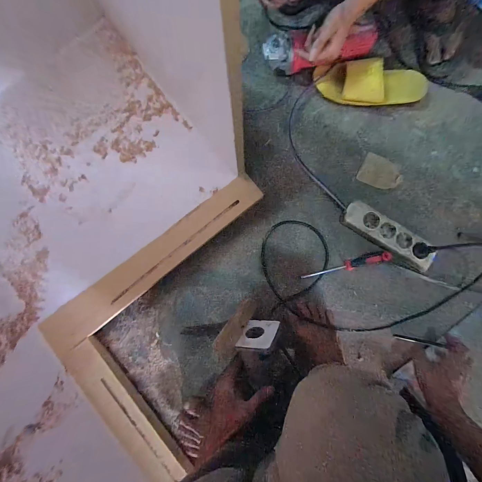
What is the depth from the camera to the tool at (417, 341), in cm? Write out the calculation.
Opposite edges: (393, 336), (447, 347)
Physical span across the view ≈ 12.6 cm
Span in pixels = √((447 - 393)² + (347 - 336)²) = 55 px
Focal length ≈ 240 px
Distance from the camera = focal length · physical span / span in pixels = 240 · 12.6 / 55 = 55.0 cm
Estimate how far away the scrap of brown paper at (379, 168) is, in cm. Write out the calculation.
Opposite edges: (361, 165), (401, 182)
Physical span across the view ≈ 10.7 cm
Span in pixels = √((401 - 361)² + (182 - 165)²) = 43 px
Distance from the camera = focal length · physical span / span in pixels = 240 · 10.7 / 43 = 59.7 cm
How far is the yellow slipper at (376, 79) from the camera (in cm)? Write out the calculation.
Opposite edges: (313, 81), (427, 81)
Physical span across the view ≈ 27.6 cm
Span in pixels = 427 - 313 = 114 px
Distance from the camera = focal length · physical span / span in pixels = 240 · 27.6 / 114 = 58.1 cm
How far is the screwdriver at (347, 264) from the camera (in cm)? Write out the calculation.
Opposite edges: (301, 276), (391, 254)
Physical span across the view ≈ 21.5 cm
Span in pixels = √((391 - 301)² + (276 - 254)²) = 93 px
Distance from the camera = focal length · physical span / span in pixels = 240 · 21.5 / 93 = 55.5 cm
